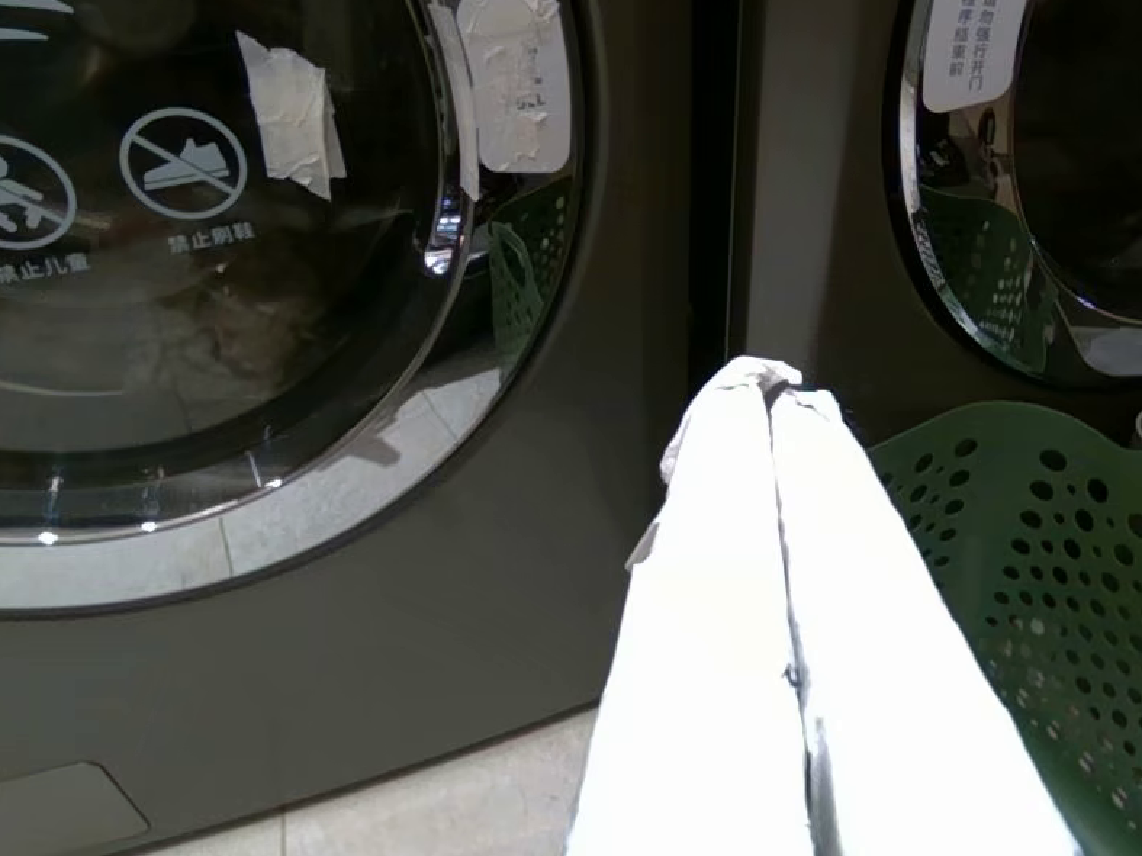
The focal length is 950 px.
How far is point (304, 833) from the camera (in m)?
0.759
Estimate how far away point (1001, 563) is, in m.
0.760
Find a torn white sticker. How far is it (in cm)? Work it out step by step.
Location: (508, 15)
Edges: (474, 80), (567, 64)
Apparent size = sqrt((567 - 474)**2 + (80 - 64)**2) = 94 px
True size ~ 4.5 cm
Distance = focal length * true size / apparent size = 950 * 4.5 / 94 = 45.5 cm
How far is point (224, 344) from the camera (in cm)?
50.0
